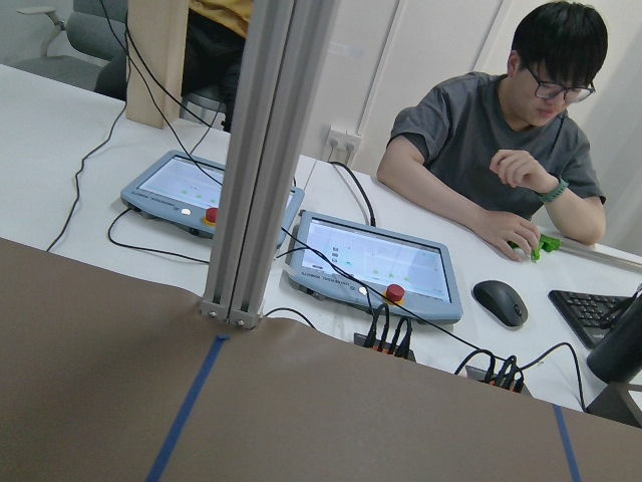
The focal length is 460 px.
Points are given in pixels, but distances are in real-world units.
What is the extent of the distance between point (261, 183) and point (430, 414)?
0.304 metres

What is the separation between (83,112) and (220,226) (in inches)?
32.31

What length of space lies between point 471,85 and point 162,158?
74.1 centimetres

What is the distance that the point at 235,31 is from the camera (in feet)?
4.586

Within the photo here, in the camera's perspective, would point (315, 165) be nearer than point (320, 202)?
No

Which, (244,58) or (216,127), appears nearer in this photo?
(244,58)

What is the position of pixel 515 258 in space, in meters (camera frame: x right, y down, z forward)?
(0.420, 0.042, 1.010)

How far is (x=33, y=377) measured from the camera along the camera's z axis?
0.423 meters

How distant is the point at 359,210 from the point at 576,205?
0.509m

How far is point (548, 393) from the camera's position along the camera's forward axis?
2.360 ft

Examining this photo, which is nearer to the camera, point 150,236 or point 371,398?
point 371,398

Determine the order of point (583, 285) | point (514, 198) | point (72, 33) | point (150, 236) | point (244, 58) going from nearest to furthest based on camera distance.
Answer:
point (244, 58) → point (150, 236) → point (583, 285) → point (514, 198) → point (72, 33)

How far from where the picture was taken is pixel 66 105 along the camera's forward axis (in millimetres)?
1090

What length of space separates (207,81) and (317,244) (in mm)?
870

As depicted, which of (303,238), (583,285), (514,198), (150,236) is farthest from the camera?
(514,198)

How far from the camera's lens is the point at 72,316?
19.12 inches

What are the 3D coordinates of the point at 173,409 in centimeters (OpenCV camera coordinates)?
(-13.8, 15.7, 43.0)

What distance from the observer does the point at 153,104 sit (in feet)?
3.543

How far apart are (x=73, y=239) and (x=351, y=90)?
71.38 inches

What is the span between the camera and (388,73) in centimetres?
223.4

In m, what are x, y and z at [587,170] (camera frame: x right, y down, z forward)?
(0.642, -0.168, 1.122)

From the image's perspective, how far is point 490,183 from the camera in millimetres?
1149

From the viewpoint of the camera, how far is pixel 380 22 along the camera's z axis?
2.108 m
